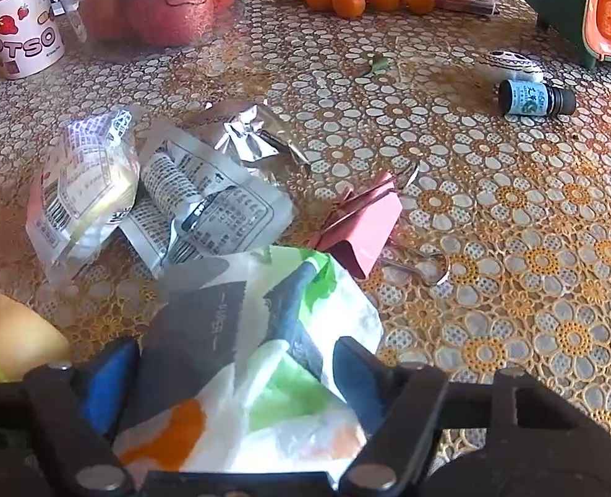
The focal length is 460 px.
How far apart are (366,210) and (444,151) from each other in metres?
0.101

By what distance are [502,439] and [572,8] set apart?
1.332 feet

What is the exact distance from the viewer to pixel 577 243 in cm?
22.1

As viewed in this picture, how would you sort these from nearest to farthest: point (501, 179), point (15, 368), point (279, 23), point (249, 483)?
point (249, 483), point (15, 368), point (501, 179), point (279, 23)

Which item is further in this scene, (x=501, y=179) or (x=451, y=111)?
(x=451, y=111)

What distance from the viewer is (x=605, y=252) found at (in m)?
0.216

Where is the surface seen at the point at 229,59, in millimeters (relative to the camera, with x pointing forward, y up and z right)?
(367, 161, -61)

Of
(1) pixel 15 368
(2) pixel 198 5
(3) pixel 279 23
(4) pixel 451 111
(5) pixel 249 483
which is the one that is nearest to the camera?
(5) pixel 249 483

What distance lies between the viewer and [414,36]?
389 mm

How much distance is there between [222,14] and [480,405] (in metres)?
0.418

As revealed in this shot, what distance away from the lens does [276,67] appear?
0.353m

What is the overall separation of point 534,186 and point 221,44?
295mm

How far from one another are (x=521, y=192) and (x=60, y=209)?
0.797 ft

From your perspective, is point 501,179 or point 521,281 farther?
point 501,179

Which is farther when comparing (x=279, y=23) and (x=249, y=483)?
(x=279, y=23)

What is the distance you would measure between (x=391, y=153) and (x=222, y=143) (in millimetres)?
109

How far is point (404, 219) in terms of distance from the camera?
0.236 m

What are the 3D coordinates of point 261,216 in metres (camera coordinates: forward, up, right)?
(0.191, 0.013, -0.018)

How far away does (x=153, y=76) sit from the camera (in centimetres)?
36.0

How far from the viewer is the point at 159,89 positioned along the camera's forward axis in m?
0.342

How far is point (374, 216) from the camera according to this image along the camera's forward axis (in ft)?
0.681

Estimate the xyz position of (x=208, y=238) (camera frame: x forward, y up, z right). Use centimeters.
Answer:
(19.5, 0.4, -4.2)

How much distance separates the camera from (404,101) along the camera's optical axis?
1.023 feet
